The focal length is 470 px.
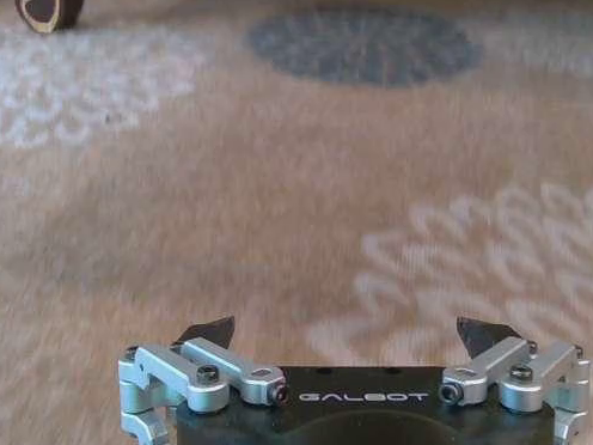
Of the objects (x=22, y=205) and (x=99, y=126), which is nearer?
(x=22, y=205)

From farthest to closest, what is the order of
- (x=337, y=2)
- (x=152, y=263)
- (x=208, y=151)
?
(x=337, y=2)
(x=208, y=151)
(x=152, y=263)

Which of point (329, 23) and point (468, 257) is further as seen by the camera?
point (329, 23)

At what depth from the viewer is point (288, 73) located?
637 mm

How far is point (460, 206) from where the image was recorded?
16.29 inches

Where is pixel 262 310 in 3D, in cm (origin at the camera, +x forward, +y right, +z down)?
(32.9, -2.3, 6.1)

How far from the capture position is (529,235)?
38.4 cm

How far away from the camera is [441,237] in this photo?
0.383 metres

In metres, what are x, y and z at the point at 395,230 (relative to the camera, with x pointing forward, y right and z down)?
(0.391, 0.083, 0.007)

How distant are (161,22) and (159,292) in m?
0.607

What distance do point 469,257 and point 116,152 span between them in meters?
0.355

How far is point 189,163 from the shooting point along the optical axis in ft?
1.537

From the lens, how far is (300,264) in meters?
0.363

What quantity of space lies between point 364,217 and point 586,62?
51.0cm

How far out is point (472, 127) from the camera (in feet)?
1.713

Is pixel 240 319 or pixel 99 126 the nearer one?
pixel 240 319

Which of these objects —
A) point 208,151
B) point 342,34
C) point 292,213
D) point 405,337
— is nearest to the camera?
point 405,337

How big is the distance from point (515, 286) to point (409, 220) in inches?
4.02

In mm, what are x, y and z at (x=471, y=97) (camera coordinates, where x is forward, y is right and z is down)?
(581, 223, -159)

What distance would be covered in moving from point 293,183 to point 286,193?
0.055ft

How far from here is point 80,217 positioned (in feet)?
1.337

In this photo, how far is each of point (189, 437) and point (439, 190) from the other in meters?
0.360

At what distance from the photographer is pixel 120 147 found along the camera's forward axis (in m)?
0.492
